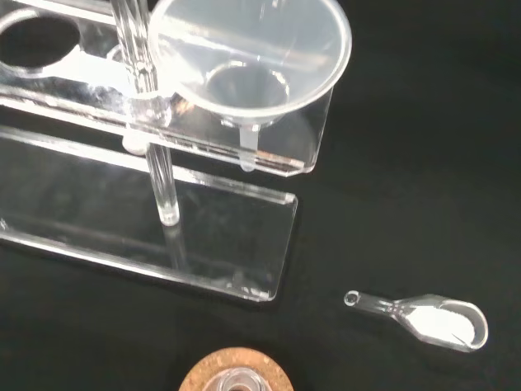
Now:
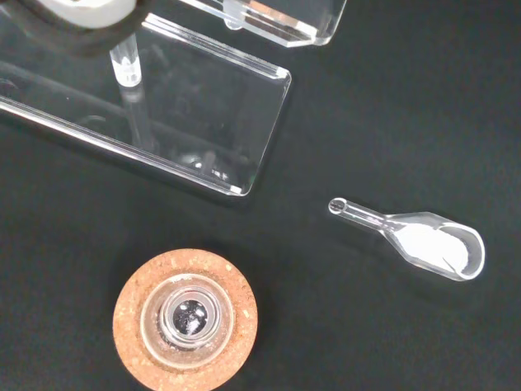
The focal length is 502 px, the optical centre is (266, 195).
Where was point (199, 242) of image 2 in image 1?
[238, 342]
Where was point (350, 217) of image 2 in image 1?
[364, 307]
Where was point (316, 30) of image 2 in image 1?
[303, 163]
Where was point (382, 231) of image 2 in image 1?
[393, 316]
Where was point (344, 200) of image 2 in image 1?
[357, 293]
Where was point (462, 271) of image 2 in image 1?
[471, 343]
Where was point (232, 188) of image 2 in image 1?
[260, 295]
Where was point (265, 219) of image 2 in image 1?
[292, 317]
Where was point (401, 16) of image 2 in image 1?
[377, 143]
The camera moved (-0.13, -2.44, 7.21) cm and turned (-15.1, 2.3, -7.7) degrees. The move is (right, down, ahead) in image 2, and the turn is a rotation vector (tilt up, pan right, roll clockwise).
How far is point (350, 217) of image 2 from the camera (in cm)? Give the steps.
In image 1: (364, 307)
Lens distortion: small
Without the rotation = (364, 307) rotated by (15.1, -2.3, 7.7) degrees = (334, 183)
Parallax in y = 183 − 217 = -34 px
Pixels from centre = 183 − 195 = -12 px
Depth = (focal length × move down − pixels from centre × move ahead) / parallax = (502 × (-2.44) − (-12) × 7.21) / (-34) = (-1224.88 − (-86.52)) / (-34) = -1138.36 / (-34) = 33.5 cm
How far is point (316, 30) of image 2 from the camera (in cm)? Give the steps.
In image 1: (303, 163)
Lens distortion: small
Without the rotation = (303, 163) rotated by (15.1, -2.3, 7.7) degrees = (298, 30)
Parallax in x = 298 − 316 = -18 px
Pixels from centre = 298 − 266 = 32 px
Depth = (focal length × move right − pixels from centre × move ahead) / parallax = (502 × (-0.13) − 32 × 7.21) / (-18) = (-65.26 − 230.72) / (-18) = -295.98 / (-18) = 16.4 cm
